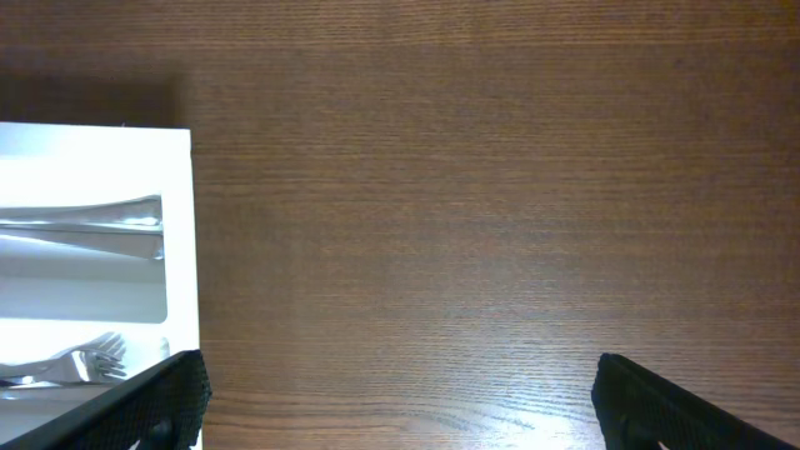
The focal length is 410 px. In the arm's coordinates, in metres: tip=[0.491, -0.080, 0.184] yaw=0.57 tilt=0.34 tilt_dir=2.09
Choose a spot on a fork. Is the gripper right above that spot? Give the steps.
Fork: at (84, 366)
Going straight down, the gripper lands at: (392, 247)
Offset right in the picture: about -0.221 m
Offset up in the picture: about -0.087 m
Picture right, in the arm's axes = (cos(yaw), sin(yaw)) = (cos(0.57), sin(0.57)) = (0.842, 0.540)
Picture up, in the arm's axes = (-sin(yaw), cos(yaw)) = (-0.540, 0.842)
Move = offset right * picture right + offset up * picture up = -0.221 * (0.842, 0.540) + (-0.087) * (-0.540, 0.842) = (-0.139, -0.193) m
Goal = tip + move = (0.491, -0.080) + (-0.139, -0.193) = (0.352, -0.273) m
Length of the move = sqrt((-0.139)^2 + (-0.193)^2) = 0.238 m
Lined up (within 0.02 m)? 0.238 >= 0.02, so no
